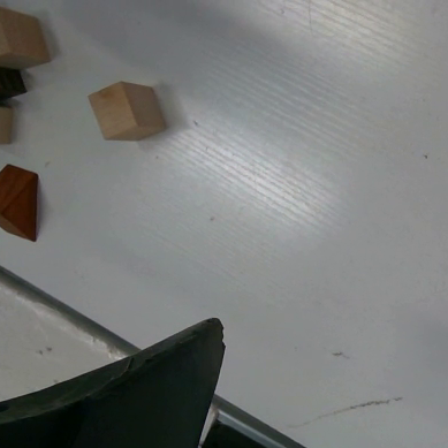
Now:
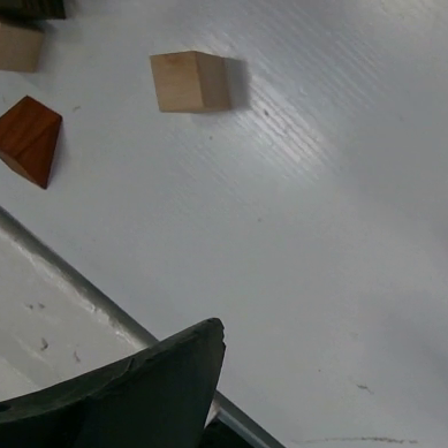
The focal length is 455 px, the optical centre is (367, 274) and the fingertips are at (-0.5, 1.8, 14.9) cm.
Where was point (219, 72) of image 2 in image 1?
[150, 99]
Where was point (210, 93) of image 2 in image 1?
[142, 115]
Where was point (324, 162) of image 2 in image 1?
[252, 152]
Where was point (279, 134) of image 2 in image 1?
[210, 138]
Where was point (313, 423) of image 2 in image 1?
[305, 404]
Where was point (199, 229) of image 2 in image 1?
[164, 241]
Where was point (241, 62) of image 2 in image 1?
[166, 87]
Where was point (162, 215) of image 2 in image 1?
[131, 237]
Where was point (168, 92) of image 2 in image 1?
[107, 121]
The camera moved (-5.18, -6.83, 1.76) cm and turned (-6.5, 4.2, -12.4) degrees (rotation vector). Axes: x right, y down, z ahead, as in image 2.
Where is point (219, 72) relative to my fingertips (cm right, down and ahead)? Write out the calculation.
Same point in image 1: (150, 99)
Lens distortion: small
With the camera's turn undone = (150, 99) rotated by (6.5, -4.2, 12.4) degrees = (147, -23)
Shift in y = -23 - 72 = -95 px
Pixels from centre = -23 - 274 = -297 px
Depth = (focal length * move down - pixels from centre * move ahead) / shift = (455 * (-6.83) - (-297) * 1.76) / (-95) = (-3107.65 - (-522.72)) / (-95) = -2584.93 / (-95) = 27.2 cm
Right of the camera: about -8.9 cm
Down from the camera: about -12.3 cm
From the fingertips = (right, down, depth) - fingertips = (-8.9, -12.3, 27.2) - (-0.5, 1.8, 14.9) = (-8.4, -14.1, 12.3) cm
Is that point where the fingertips would close? no
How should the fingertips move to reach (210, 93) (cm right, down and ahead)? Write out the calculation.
Same point in image 1: (142, 115)
Lens distortion: small
With the camera's turn undone = (142, 115) rotated by (6.5, -4.2, 12.4) degrees = (135, -7)
Shift in y = -7 - 93 = -100 px
Pixels from centre = -7 - 274 = -281 px
Depth = (focal length * move down - pixels from centre * move ahead) / shift = (455 * (-6.83) - (-281) * 1.76) / (-100) = (-3107.65 - (-494.56)) / (-100) = -2613.09 / (-100) = 26.1 cm
Right of the camera = (x - centre x) * depth / focal length = (210 - 367) * 26.1 / 455 = -9.0 cm
Down from the camera = (y - centre y) * depth / focal length = (93 - 274) * 26.1 / 455 = -10.4 cm
From the fingertips = (right, down, depth) - fingertips = (-9.0, -10.4, 26.1) - (-0.5, 1.8, 14.9) = (-8.5, -12.2, 11.2) cm
Is that point where the fingertips would close? no
